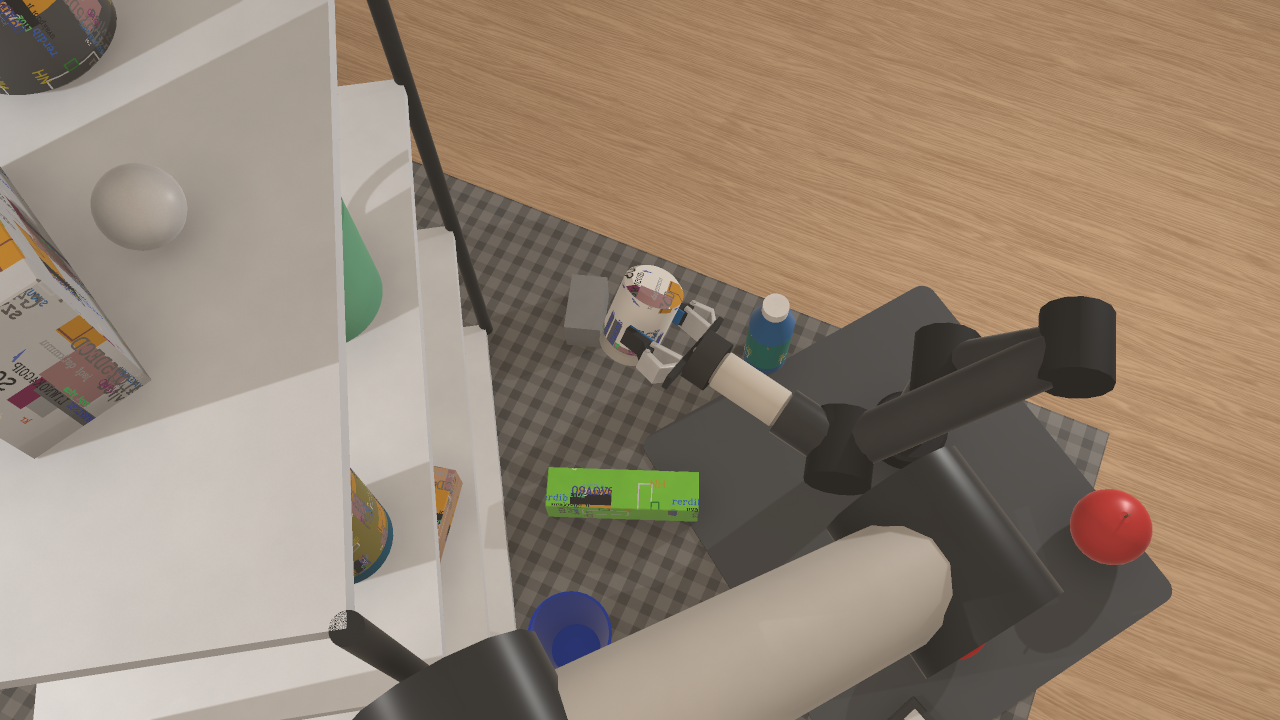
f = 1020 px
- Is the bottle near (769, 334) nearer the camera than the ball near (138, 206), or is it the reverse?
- the ball
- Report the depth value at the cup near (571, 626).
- 1.11 meters
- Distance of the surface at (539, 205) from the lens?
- 2.22 meters
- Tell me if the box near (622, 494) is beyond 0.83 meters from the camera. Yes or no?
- yes
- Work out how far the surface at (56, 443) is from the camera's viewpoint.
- 0.47 meters
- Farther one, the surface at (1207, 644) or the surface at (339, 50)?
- the surface at (339, 50)
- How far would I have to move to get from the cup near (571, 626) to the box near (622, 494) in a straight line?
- 0.15 meters
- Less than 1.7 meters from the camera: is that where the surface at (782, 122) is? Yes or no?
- no
